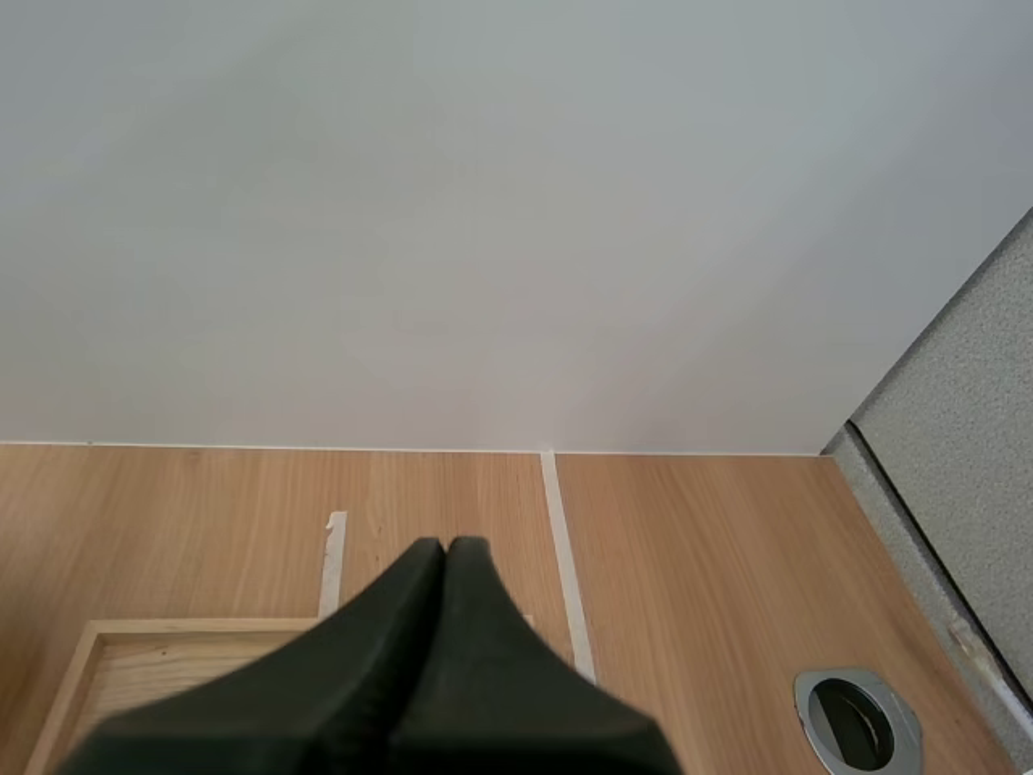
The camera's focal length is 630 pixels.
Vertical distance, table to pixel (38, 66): 278 millimetres
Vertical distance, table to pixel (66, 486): 0 millimetres
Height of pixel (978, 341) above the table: 175 millimetres
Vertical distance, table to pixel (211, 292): 154 millimetres
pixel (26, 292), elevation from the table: 146 millimetres
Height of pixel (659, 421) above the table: 43 millimetres
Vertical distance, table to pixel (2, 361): 87 millimetres
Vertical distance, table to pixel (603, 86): 298 millimetres
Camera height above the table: 398 millimetres
